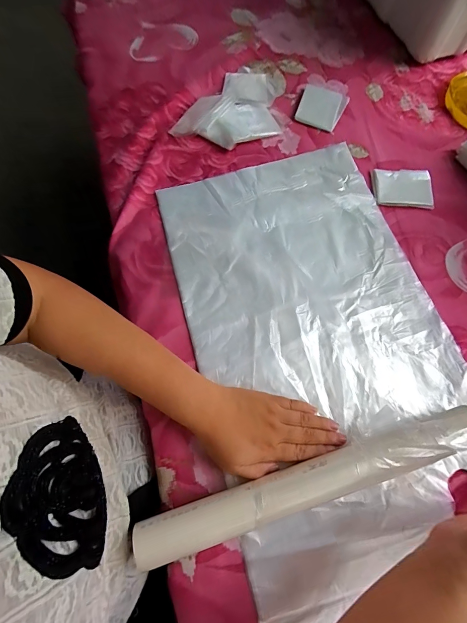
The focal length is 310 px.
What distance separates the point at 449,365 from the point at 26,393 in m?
0.429

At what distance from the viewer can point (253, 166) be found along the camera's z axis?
0.478 m

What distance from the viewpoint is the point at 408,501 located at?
318 millimetres

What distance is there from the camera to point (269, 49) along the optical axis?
1.803 ft

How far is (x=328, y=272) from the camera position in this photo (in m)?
0.409

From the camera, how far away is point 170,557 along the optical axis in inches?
11.05

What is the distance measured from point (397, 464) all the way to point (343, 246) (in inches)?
10.51

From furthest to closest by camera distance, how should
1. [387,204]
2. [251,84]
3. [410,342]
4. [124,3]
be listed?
[124,3], [251,84], [387,204], [410,342]

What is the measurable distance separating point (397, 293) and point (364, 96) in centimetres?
35.9

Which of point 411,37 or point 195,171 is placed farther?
point 411,37

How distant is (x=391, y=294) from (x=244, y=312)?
19.1cm

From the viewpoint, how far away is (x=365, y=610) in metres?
0.238

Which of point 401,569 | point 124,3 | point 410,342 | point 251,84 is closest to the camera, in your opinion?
point 401,569

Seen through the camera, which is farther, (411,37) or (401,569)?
(411,37)

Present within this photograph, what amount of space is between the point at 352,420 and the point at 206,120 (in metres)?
0.462

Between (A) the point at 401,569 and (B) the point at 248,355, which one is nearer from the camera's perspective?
(A) the point at 401,569

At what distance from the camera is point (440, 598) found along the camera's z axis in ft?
0.723

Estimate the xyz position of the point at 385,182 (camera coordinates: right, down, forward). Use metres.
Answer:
(0.227, -0.192, 0.461)

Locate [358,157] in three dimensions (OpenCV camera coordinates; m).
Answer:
(0.194, -0.240, 0.482)

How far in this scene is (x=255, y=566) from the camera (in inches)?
11.89

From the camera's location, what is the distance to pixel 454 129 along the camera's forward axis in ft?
1.624

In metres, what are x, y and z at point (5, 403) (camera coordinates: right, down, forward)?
(-0.153, 0.062, 0.208)

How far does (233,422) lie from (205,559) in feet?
0.449
